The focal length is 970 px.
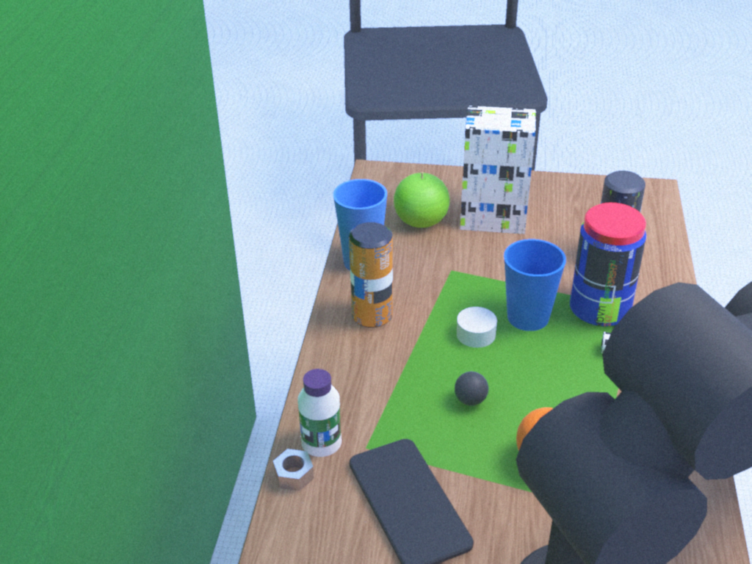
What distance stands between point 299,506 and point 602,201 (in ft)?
1.88

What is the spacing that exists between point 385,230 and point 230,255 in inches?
23.01

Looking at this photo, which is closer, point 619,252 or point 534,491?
point 534,491

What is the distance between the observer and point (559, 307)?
1.28 metres

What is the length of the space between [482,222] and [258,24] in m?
2.35

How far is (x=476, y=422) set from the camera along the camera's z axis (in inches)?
44.02

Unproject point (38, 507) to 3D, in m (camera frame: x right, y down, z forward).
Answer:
(-0.356, 0.237, 1.025)

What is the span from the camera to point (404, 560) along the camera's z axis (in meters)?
0.96

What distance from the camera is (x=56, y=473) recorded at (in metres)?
1.06

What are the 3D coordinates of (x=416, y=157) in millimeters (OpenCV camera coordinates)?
(115, -357, 2789)

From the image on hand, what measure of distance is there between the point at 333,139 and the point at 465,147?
1.58 meters

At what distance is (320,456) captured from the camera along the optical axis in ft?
3.55

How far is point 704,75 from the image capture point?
3.17m

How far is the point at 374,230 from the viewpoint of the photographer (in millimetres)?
1187

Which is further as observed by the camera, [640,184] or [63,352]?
[640,184]

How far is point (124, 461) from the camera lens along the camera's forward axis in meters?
1.27

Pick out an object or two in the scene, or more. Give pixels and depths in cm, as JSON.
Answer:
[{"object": "cup", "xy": [530, 288], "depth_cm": 118.7}, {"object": "can", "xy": [371, 274], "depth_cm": 119.0}]

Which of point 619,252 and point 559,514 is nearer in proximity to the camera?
point 559,514
